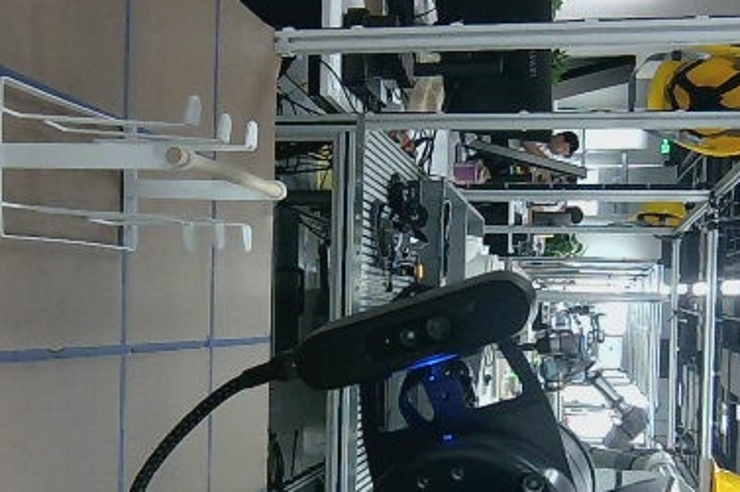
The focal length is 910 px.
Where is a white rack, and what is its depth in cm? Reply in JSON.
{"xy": [173, 159], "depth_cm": 72.3}
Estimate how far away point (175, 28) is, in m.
1.072
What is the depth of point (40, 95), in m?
0.800
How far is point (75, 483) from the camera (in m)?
0.892
